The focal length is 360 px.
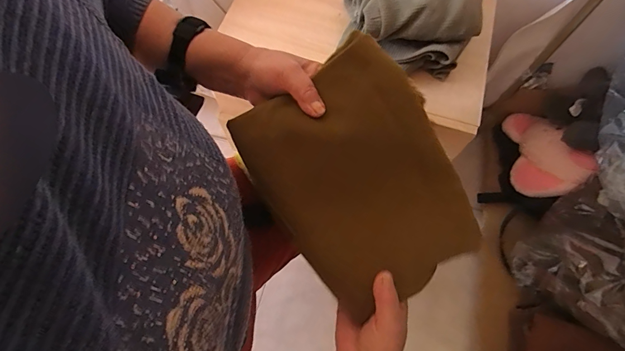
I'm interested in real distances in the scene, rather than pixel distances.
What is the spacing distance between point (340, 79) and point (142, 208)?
8.17 inches

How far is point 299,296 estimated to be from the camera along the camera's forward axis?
33.09 inches

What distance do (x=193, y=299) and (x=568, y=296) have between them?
0.719 meters

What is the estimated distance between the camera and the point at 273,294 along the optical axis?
84.4cm

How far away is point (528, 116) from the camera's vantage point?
849 mm

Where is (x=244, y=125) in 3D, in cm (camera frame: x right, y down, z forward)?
(-7.1, -5.2, 37.2)

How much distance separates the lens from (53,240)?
0.517 feet

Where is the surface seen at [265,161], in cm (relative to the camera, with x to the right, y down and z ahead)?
(-5.0, -1.5, 37.8)

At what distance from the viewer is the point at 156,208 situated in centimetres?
22.9

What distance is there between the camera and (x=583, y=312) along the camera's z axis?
2.116 ft

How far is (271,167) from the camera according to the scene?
0.378 metres

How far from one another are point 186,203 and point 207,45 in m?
0.210

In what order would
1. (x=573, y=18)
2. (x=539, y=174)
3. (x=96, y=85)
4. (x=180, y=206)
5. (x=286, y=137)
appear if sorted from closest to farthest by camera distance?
1. (x=96, y=85)
2. (x=180, y=206)
3. (x=286, y=137)
4. (x=573, y=18)
5. (x=539, y=174)

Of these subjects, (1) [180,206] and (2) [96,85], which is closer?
(2) [96,85]

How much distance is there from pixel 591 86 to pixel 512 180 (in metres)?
0.243

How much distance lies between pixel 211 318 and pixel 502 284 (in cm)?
74.7

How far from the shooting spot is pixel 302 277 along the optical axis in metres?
0.853

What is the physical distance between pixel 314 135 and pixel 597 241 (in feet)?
1.905

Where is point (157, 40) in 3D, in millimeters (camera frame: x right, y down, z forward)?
(-165, -145, 382)

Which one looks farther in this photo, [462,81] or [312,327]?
[312,327]

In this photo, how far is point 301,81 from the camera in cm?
34.1

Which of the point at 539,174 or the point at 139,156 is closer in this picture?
the point at 139,156

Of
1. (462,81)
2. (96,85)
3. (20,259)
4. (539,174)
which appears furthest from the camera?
(539,174)
